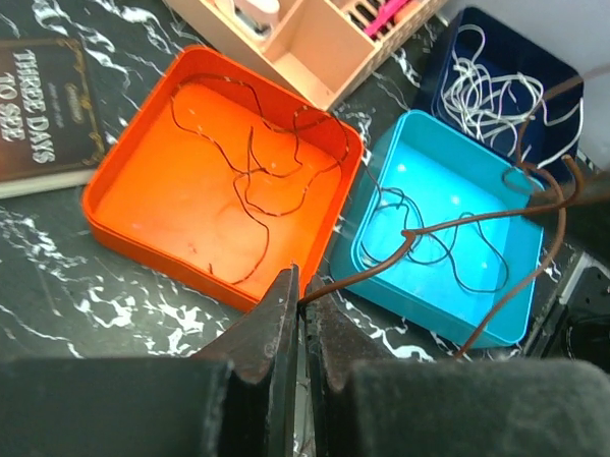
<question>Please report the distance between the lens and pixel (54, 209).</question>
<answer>About 0.360m.</answer>
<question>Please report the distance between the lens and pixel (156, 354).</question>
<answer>About 0.352m.</answer>
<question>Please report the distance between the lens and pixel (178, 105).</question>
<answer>About 0.418m.</answer>
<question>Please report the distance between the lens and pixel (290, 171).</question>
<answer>About 0.436m.</answer>
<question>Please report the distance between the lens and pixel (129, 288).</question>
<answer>About 0.360m.</answer>
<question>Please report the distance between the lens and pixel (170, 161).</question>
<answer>About 0.400m.</answer>
